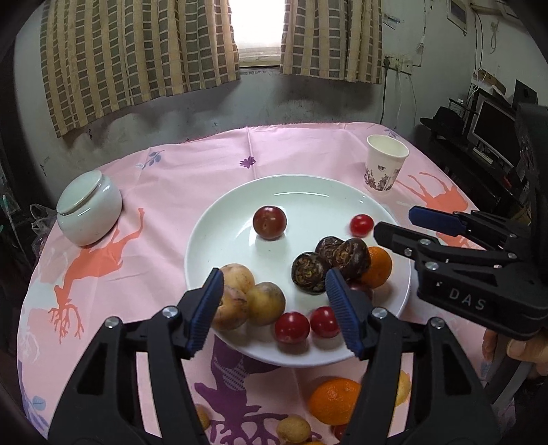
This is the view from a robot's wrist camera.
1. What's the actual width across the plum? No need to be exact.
4 cm.
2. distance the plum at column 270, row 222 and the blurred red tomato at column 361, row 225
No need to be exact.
11 cm.
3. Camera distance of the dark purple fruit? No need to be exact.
19 cm.
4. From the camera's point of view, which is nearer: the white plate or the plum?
The plum.
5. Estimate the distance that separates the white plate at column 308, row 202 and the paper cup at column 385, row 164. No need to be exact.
13 cm.
